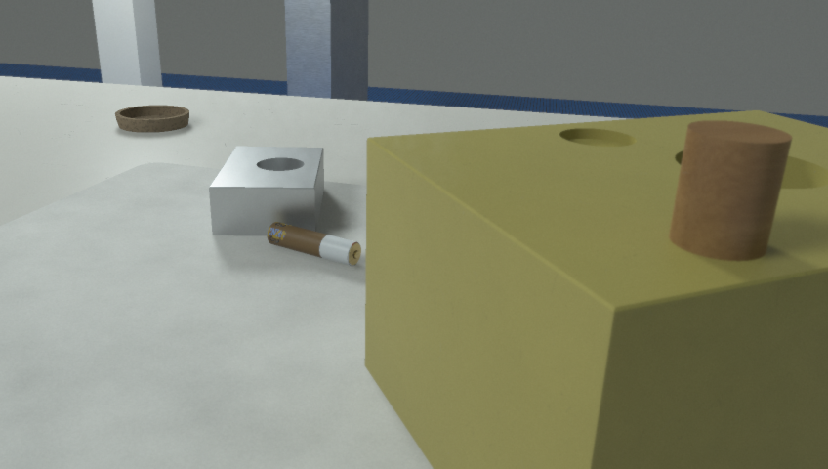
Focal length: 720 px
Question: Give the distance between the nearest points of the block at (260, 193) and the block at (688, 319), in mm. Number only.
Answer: 115

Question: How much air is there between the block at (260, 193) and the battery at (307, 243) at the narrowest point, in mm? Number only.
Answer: 5

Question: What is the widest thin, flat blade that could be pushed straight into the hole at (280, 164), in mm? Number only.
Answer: 24

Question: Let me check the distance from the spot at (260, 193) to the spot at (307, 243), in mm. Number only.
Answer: 37

